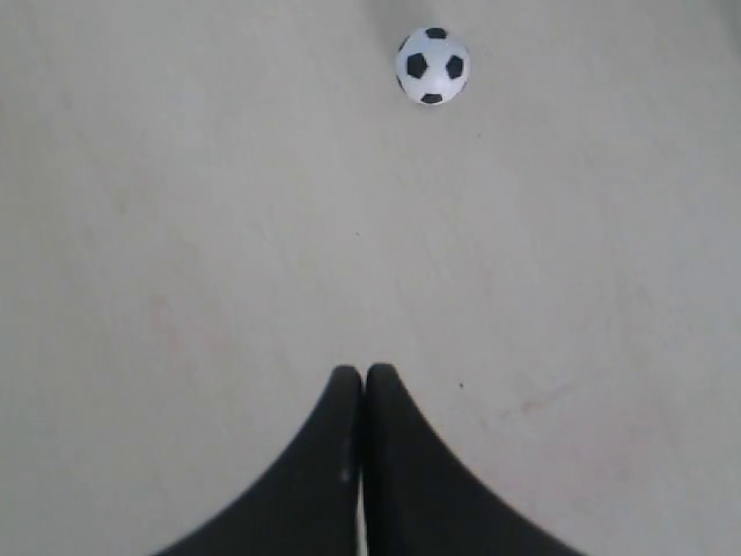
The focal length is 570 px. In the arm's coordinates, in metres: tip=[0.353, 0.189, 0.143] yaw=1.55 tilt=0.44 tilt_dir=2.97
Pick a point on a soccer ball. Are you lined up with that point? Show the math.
Soccer ball: pixel (433, 60)
Going straight down, the gripper lands at: (339, 346)
Offset right in the image ≈ 0.038 m
Offset up in the image ≈ 0.129 m
Image right, in the arm's axes = (cos(yaw), sin(yaw)) = (cos(1.55), sin(1.55)) = (0.021, 1.000)
Image up, in the arm's axes = (-sin(yaw), cos(yaw)) = (-1.000, 0.021)
Move = offset right × image right + offset up × image up = 0.038 × (0.021, 1.000) + 0.129 × (-1.000, 0.021) = (-0.128, 0.041) m
Target = tip + move = (0.353, 0.189) + (-0.128, 0.041) = (0.225, 0.230) m
Length of the move = √((-0.128)² + 0.041²) = 0.134 m
Lined up (within 0.02 m)? 0.134 ≥ 0.02, so no
